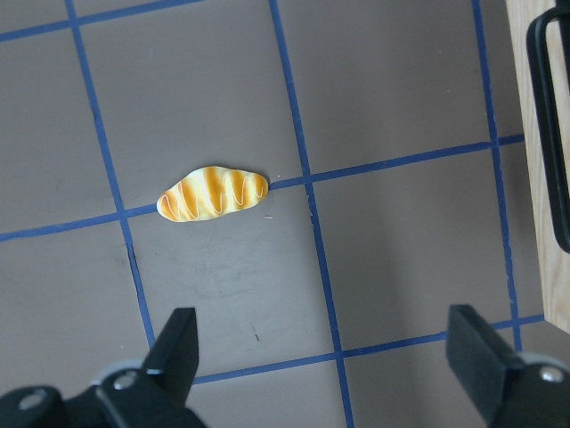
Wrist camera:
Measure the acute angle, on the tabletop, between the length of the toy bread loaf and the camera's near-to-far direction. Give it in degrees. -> 75
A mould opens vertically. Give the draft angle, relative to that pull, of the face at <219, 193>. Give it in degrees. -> 83
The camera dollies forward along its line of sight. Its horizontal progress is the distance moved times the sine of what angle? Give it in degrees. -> 7
